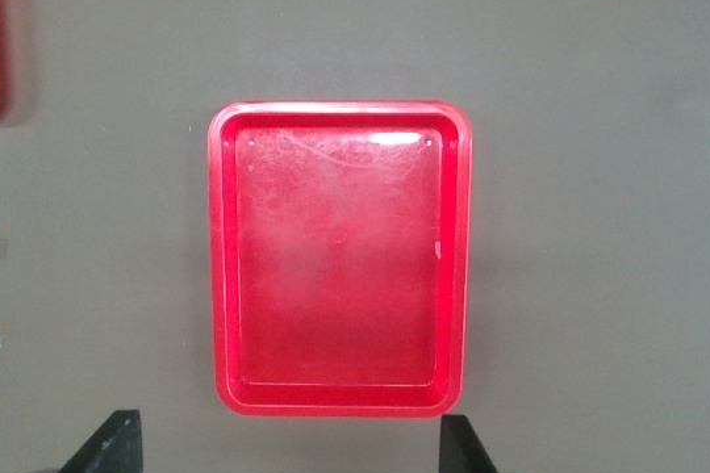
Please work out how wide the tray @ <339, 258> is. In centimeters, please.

The span of the tray @ <339, 258> from edge to edge is 26.6 cm.

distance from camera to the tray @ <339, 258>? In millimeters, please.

Measured from the camera, the tray @ <339, 258> is 553 mm away.

